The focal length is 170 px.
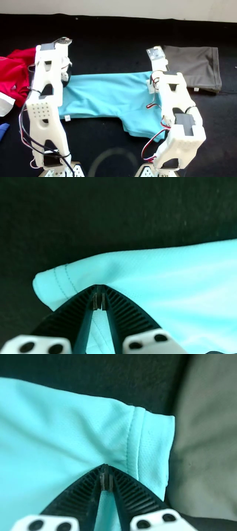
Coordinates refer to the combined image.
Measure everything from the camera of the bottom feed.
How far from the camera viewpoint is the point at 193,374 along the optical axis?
0.127 meters

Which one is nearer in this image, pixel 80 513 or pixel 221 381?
pixel 80 513

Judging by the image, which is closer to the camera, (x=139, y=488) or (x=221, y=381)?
(x=139, y=488)

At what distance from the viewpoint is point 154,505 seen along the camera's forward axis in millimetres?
87

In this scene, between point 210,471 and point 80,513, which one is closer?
point 80,513

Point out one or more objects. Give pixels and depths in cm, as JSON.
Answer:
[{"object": "grey shirt", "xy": [207, 427], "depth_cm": 13.2}]

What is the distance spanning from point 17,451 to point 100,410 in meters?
0.065

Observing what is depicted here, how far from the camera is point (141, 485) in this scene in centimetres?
10.2

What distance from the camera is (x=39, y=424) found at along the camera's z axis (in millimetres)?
117

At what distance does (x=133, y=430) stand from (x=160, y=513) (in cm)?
5.9

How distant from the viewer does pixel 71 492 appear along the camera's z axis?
9.6 centimetres

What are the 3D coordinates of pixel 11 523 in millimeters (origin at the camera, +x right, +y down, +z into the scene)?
(-74, 59, 118)

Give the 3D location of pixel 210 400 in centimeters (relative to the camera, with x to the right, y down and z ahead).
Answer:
(7.2, -3.0, 12.9)

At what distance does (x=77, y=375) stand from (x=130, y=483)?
8.5cm

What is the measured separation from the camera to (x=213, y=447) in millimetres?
132

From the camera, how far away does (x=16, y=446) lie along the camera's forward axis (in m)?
0.118

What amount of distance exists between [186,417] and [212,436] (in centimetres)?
2.6

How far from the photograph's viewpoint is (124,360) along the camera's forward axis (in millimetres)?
124
